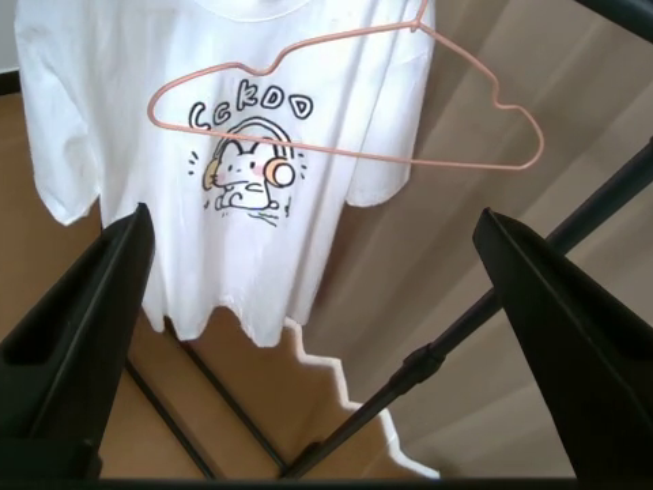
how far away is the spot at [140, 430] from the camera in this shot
102.1 cm
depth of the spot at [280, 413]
117.9 cm
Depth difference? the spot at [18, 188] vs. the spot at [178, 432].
17.0 cm
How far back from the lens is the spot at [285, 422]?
116.8 cm
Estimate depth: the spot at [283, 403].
119.8 cm
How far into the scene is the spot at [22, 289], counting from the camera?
104.8 cm
